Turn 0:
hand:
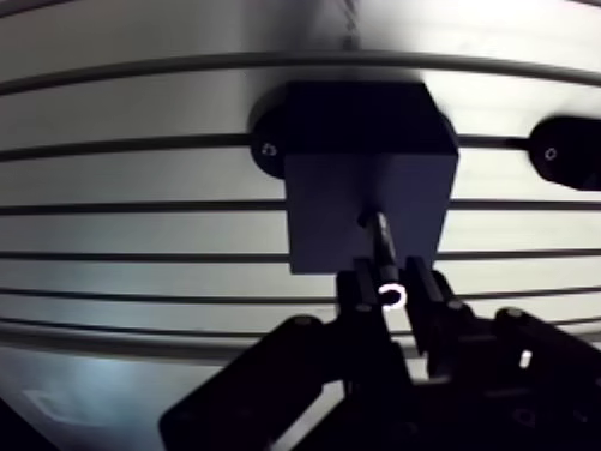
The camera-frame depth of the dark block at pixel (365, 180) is 0.196 m.
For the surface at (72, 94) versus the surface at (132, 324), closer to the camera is the surface at (72, 94).
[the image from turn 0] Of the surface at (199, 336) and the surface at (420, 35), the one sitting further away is the surface at (199, 336).
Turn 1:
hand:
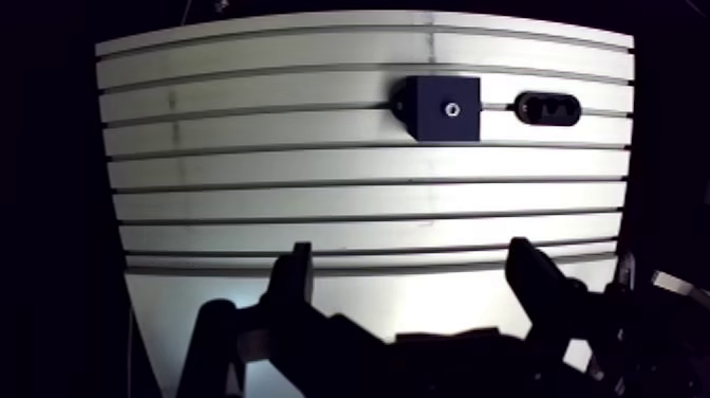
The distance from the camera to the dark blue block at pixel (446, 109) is 0.431 m.
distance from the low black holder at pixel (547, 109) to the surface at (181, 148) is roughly 0.493 m
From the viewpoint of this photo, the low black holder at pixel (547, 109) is 0.469 m away.
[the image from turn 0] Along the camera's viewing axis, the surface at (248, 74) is 0.236 m out.
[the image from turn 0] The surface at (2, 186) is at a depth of 0.287 m.
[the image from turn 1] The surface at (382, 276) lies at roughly 0.563 m from the camera.
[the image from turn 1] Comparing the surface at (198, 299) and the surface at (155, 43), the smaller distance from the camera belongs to the surface at (155, 43).
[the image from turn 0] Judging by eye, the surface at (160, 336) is 0.410 m from the camera.
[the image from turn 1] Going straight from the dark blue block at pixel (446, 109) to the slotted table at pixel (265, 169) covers 0.245 m.
